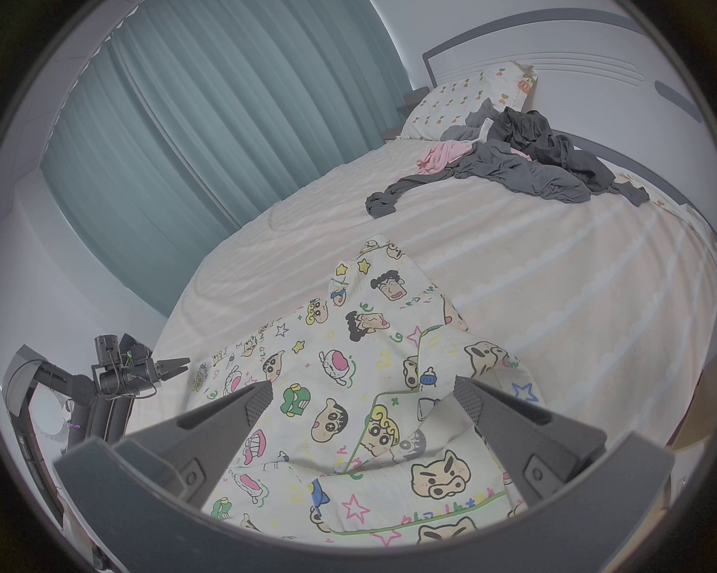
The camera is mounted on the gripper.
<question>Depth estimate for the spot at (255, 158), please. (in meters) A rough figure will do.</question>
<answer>1.11</answer>
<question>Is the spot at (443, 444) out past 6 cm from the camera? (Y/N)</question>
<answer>Y</answer>
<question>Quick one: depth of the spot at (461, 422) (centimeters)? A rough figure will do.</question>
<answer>14</answer>
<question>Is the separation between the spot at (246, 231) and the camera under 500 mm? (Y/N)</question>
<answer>N</answer>
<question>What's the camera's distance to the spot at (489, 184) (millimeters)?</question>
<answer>344</answer>
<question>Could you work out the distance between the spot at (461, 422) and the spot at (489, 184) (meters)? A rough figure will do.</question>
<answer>0.45</answer>
